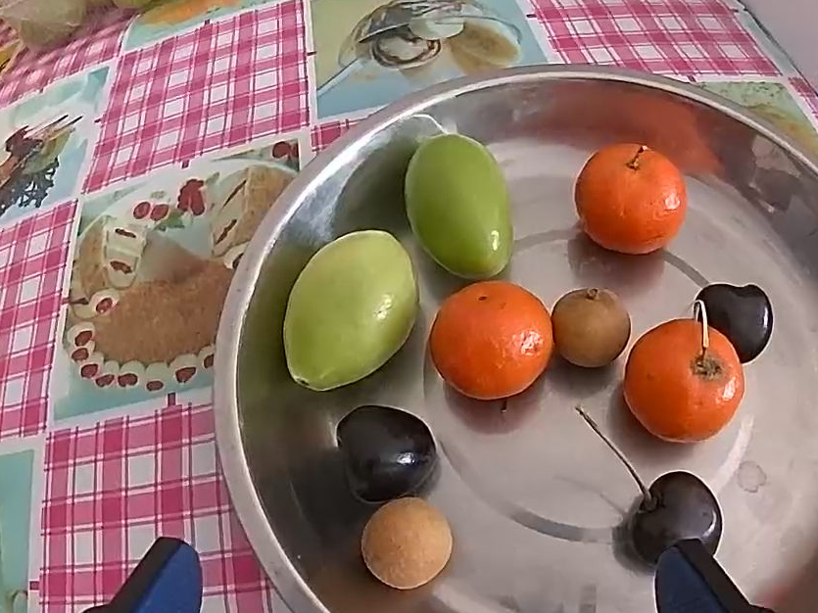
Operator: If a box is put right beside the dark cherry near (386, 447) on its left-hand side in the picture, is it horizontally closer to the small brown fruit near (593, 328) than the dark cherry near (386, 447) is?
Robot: no
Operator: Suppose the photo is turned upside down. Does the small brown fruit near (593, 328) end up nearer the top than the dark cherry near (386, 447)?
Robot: no
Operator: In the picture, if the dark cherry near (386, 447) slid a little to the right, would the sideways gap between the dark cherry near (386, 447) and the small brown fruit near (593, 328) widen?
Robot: no
